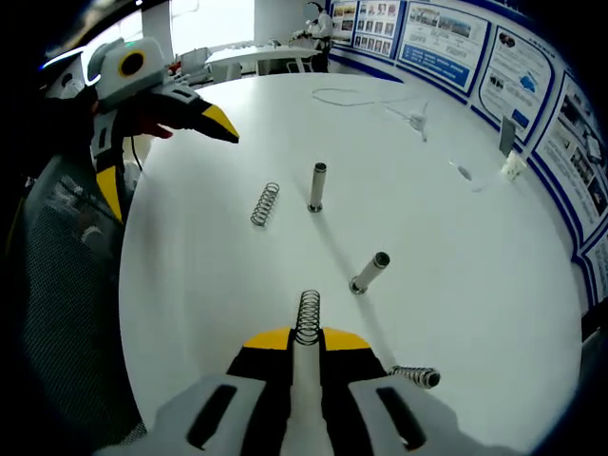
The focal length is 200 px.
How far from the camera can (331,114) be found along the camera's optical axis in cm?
36.1

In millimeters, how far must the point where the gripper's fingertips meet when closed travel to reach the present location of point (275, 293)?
52

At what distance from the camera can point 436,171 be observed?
288 millimetres

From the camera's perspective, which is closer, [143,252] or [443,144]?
[143,252]

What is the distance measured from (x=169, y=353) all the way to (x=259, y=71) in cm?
369.8

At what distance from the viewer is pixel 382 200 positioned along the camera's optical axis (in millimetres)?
233

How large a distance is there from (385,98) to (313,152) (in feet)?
1.457

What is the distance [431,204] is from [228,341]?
29.0cm

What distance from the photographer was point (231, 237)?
19.2 cm

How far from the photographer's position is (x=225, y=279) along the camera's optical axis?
6.60 inches

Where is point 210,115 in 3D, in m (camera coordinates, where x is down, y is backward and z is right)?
(-0.111, -0.146, -0.090)

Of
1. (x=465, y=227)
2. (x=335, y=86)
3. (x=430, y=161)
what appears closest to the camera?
(x=465, y=227)

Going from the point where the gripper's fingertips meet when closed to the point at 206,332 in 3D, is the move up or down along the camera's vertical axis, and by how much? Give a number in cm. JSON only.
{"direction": "down", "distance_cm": 2.2}

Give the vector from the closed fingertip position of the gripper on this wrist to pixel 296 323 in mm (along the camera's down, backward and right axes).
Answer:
(11, -26, -13)

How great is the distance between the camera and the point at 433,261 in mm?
191

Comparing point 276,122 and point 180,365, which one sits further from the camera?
point 276,122

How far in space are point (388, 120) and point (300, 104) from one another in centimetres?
20.5

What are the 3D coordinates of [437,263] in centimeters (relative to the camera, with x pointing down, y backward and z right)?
(3.3, -19.0, 14.7)

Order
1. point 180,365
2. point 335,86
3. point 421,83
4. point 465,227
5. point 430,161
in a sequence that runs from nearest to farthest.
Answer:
point 180,365, point 465,227, point 430,161, point 335,86, point 421,83

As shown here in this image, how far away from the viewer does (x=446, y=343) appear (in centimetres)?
14.1

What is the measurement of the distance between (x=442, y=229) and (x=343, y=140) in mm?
208

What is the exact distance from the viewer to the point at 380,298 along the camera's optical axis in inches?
6.58

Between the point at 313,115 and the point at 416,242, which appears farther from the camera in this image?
the point at 313,115

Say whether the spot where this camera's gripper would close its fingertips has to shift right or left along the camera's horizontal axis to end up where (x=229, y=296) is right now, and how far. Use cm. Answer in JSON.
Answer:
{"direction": "left", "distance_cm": 7.2}

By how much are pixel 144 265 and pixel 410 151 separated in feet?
1.439

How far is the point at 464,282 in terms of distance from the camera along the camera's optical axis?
178 millimetres

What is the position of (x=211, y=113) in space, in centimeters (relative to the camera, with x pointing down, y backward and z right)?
(-11.3, -14.7, -9.0)
